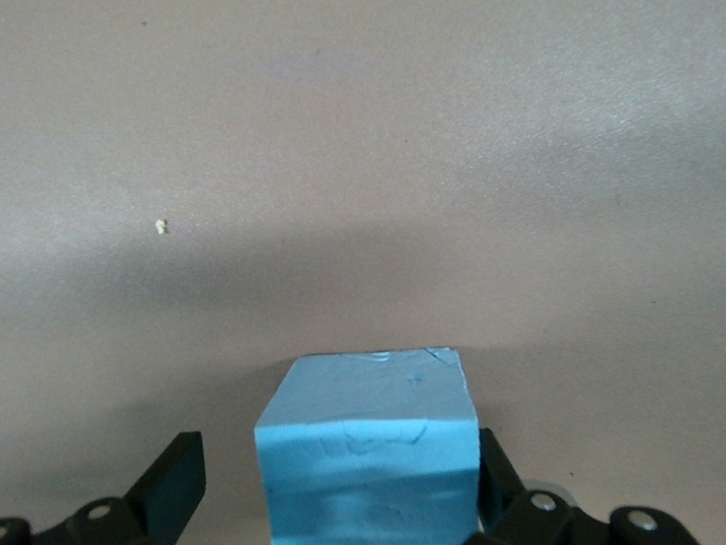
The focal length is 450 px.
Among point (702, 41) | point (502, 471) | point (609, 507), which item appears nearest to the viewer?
point (502, 471)

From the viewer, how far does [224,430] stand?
0.181 metres

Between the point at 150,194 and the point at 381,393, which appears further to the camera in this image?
the point at 150,194

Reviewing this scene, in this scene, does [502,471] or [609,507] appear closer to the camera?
[502,471]

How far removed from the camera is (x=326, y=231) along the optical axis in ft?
0.541

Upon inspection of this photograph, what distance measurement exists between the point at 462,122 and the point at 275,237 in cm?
7.8

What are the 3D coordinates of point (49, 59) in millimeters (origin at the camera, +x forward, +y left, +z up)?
(162, 113, 77)

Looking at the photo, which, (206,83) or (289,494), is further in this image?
(206,83)

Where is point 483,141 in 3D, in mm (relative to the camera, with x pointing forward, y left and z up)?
(156, -42, 46)

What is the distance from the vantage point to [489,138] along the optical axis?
0.510 ft

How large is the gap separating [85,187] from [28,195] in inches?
0.92

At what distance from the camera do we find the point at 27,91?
164 millimetres

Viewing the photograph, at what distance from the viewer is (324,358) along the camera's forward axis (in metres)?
0.168

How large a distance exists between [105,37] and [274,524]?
0.170 meters

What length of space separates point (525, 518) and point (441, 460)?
0.024m

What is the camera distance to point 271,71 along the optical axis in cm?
15.7

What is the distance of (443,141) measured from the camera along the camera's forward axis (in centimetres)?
15.7

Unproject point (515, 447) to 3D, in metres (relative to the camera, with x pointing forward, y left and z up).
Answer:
(0.173, -0.059, -0.068)

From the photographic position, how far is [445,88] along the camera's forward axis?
15.4 cm

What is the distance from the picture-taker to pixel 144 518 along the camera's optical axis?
0.365ft

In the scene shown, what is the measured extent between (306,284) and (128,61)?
0.102 meters

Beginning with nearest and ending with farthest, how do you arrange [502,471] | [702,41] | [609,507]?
[502,471], [702,41], [609,507]

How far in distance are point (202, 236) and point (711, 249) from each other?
18.3 cm
